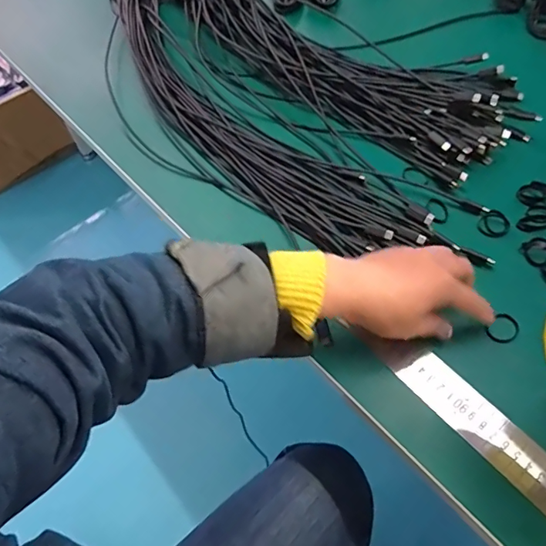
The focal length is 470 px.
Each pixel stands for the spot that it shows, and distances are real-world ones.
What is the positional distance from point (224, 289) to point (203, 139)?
0.315 metres

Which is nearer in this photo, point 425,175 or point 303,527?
point 303,527

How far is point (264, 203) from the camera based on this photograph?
1.618ft

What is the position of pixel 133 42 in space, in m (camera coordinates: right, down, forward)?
(-0.195, -0.323, 0.660)

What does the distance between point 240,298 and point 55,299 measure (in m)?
0.111

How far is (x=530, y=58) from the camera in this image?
0.646 metres

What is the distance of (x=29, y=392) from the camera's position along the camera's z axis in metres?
0.237

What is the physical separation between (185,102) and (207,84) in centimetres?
4.5

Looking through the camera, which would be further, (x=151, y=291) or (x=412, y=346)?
(x=412, y=346)

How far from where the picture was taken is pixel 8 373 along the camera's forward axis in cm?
23.2

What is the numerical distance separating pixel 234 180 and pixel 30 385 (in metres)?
0.342

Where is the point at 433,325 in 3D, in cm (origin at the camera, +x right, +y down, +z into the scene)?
(12.9, 4.3, 38.0)

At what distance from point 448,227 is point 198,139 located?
306 millimetres

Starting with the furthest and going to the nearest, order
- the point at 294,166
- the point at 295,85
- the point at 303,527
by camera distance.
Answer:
the point at 295,85 > the point at 294,166 > the point at 303,527

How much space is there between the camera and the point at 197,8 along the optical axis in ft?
2.176

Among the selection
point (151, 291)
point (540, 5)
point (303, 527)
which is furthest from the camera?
point (540, 5)

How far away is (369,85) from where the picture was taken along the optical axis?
1.854 feet

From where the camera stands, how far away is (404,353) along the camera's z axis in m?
0.425

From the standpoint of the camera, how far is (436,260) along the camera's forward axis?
369 millimetres

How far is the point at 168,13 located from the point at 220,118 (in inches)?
9.74

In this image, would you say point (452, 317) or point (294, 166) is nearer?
point (452, 317)

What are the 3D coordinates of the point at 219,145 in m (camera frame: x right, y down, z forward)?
(-0.063, -0.150, 0.556)

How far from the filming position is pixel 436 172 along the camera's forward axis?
1.695 ft
